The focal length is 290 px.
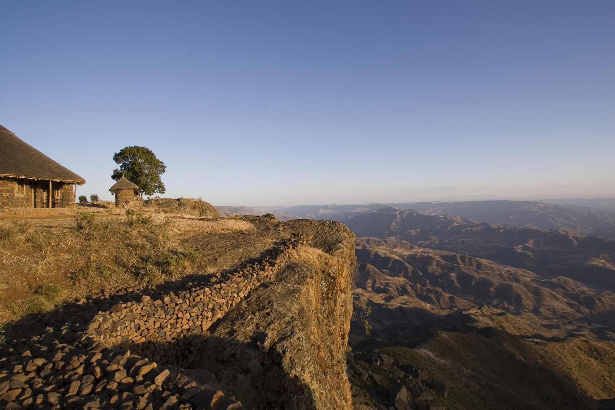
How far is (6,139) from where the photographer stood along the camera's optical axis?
1819 cm

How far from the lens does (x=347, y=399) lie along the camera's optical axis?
11.5 metres

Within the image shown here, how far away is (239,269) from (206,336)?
308cm

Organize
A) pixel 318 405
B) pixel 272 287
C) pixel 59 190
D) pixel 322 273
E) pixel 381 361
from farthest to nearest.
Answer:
pixel 381 361 > pixel 59 190 > pixel 322 273 > pixel 272 287 > pixel 318 405

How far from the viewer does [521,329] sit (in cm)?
5031

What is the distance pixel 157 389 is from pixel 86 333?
2.85 m

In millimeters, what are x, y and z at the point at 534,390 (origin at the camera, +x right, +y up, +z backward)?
(21354, -17491, -27062)

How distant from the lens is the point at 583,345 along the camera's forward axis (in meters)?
38.3

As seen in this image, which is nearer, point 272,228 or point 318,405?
point 318,405

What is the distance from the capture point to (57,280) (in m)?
8.60

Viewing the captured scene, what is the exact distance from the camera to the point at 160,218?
51.9 ft

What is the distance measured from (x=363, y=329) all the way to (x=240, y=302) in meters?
57.7

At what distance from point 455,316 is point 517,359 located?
28523mm

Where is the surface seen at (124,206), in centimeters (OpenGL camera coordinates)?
(-1619, -10, -2545)

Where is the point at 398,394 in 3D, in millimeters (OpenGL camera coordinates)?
(5854, -12157, -18422)

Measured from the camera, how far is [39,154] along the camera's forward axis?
1930 cm

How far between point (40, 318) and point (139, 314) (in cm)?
238

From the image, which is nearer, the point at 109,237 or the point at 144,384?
the point at 144,384

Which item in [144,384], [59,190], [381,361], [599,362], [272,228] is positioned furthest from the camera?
[599,362]

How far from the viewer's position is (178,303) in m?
7.83

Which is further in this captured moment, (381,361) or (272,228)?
(381,361)

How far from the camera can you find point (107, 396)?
4.20 metres

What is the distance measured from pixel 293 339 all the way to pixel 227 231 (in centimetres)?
901
